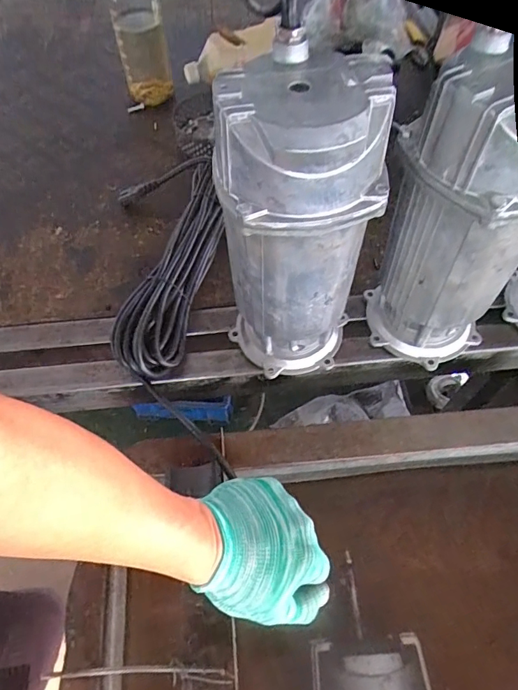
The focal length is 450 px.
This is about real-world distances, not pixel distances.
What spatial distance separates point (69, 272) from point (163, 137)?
33.2 cm

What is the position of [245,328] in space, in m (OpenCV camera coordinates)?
(-0.016, -0.019, 0.540)

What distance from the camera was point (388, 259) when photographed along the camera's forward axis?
467 millimetres

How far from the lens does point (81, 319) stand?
57.4 centimetres

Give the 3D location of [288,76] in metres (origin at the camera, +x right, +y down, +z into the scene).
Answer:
(0.020, -0.184, 0.309)

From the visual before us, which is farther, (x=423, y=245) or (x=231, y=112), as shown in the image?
(x=423, y=245)

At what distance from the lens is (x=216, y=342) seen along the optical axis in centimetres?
55.1

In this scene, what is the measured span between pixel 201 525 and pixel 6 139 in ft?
2.388

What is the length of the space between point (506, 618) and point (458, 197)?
516 millimetres

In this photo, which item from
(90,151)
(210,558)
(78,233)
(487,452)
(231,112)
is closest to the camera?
(231,112)

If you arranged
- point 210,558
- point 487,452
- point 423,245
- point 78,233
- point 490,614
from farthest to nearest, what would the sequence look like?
1. point 78,233
2. point 490,614
3. point 487,452
4. point 423,245
5. point 210,558

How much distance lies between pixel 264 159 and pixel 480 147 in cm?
14.8

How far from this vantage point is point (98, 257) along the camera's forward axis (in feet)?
2.089

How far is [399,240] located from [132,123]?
1.999ft

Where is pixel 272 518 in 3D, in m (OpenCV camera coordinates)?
(0.011, 0.145, 0.377)

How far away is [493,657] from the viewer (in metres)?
0.543

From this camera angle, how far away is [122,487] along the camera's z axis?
0.282m

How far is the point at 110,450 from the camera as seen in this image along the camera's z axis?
28.8 cm

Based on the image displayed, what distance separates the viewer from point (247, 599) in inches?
13.81

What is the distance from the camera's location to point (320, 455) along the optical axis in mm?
479

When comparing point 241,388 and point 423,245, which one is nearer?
point 423,245

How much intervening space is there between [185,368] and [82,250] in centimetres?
26.2

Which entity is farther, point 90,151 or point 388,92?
point 90,151
